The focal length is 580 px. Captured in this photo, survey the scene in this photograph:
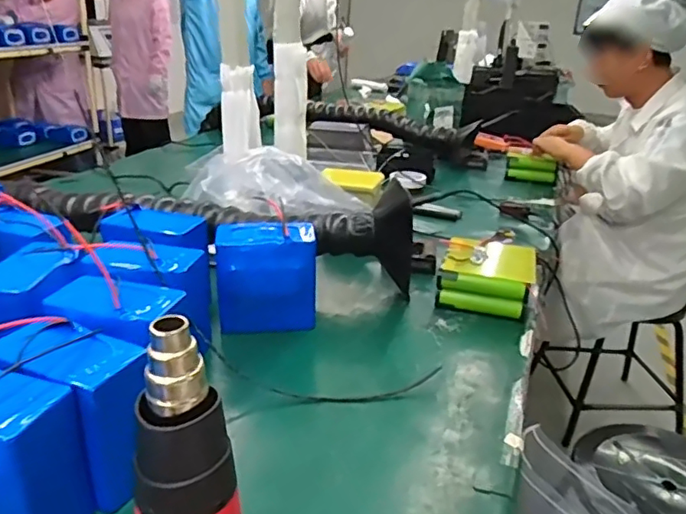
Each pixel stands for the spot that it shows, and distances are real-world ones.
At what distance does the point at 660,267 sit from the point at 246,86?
1125 millimetres

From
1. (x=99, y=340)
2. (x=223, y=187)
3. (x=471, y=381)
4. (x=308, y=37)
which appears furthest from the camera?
(x=308, y=37)

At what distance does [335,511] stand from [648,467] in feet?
2.400

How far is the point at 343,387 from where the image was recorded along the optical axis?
79.2cm

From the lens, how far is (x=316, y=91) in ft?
8.425

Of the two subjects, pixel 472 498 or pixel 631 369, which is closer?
pixel 472 498

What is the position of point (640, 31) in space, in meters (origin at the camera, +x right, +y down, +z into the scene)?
(0.728, -0.552, 1.420)

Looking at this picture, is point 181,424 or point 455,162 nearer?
point 181,424

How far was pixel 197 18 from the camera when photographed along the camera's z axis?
2297 mm

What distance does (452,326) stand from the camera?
0.889 meters

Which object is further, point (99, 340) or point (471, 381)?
point (471, 381)

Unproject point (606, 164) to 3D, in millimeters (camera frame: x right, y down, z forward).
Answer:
(619, -216, 1361)

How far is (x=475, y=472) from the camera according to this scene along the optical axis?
60.9 cm

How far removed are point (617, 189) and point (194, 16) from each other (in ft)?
5.776

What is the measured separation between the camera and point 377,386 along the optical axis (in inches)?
30.36

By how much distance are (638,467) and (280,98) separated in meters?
1.021

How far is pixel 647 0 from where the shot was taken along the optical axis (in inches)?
53.79

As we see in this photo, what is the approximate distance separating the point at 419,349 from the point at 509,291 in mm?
180

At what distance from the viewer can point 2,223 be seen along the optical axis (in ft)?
2.662

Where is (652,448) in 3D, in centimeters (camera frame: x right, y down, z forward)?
(56.7, 35.1, 106.2)

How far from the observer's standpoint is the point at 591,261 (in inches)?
62.04

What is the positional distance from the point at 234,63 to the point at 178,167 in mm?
819

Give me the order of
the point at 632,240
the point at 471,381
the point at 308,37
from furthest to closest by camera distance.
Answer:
the point at 308,37 > the point at 632,240 > the point at 471,381
